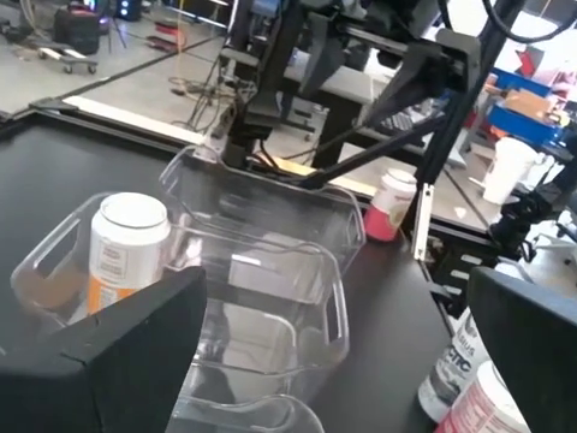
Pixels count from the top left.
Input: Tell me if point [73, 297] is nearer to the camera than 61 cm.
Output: Yes
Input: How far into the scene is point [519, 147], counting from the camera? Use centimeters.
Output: Somewhere near 368.1 cm.
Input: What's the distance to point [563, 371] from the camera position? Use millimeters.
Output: About 72 mm from the camera.
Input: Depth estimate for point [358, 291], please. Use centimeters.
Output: About 60.3 cm.
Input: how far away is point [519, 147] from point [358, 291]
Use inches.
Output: Estimated: 151.0 in.
